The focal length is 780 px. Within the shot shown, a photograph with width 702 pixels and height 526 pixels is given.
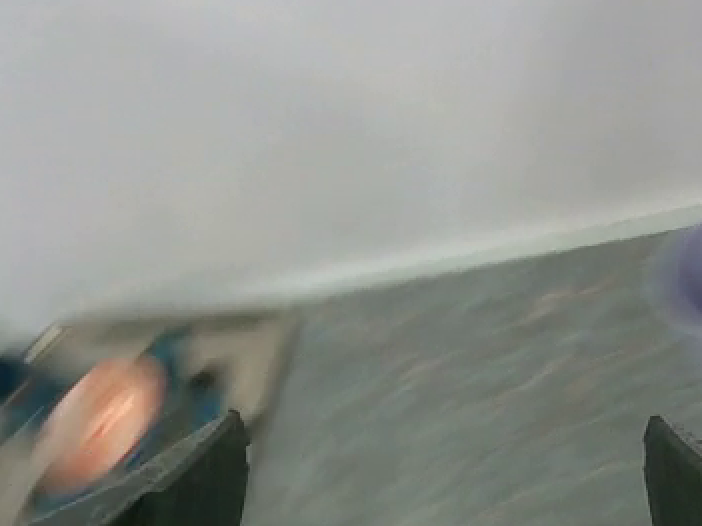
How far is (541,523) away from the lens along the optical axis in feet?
1.733

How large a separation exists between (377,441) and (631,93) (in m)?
0.337

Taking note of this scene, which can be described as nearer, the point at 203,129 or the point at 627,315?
the point at 627,315

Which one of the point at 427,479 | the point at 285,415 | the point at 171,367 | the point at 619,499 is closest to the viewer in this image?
the point at 619,499

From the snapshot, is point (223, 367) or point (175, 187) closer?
point (175, 187)

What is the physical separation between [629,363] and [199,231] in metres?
0.410

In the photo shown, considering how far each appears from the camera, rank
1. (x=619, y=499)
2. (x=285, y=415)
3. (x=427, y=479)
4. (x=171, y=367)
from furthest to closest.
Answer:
(x=171, y=367) > (x=285, y=415) > (x=427, y=479) > (x=619, y=499)

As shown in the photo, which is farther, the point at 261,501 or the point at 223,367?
the point at 223,367

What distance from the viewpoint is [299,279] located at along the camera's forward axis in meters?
0.782

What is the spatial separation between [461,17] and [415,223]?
21.4cm

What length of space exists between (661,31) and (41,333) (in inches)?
28.90

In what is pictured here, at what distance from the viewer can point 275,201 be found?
2.331 feet

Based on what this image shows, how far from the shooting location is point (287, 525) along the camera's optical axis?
0.631 m

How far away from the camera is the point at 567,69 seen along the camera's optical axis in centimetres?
55.9

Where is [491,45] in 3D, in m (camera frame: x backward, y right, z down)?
(-0.554, 0.099, -0.153)

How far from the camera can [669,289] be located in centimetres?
45.5

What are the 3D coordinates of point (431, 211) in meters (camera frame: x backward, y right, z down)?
(-0.692, 0.071, -0.045)

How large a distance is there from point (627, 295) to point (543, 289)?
0.073 metres

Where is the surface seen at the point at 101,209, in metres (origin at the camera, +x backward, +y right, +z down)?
(-0.749, -0.224, -0.047)

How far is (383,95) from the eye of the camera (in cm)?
60.2

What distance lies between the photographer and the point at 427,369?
0.656m

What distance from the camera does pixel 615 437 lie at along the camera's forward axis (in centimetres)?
53.9

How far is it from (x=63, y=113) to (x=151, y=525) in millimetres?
612
